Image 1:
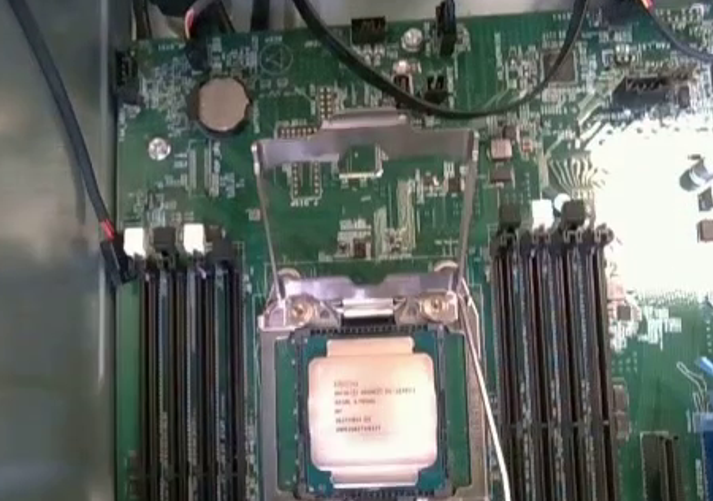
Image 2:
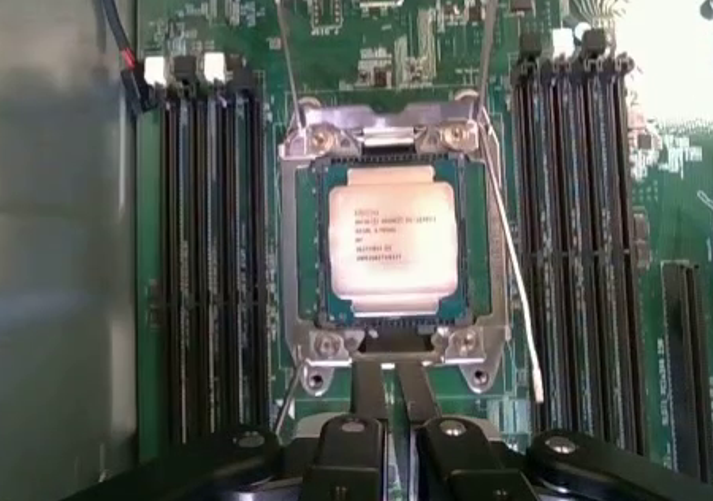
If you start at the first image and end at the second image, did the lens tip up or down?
down
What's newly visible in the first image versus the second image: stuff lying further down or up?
up
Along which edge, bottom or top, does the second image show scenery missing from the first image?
bottom
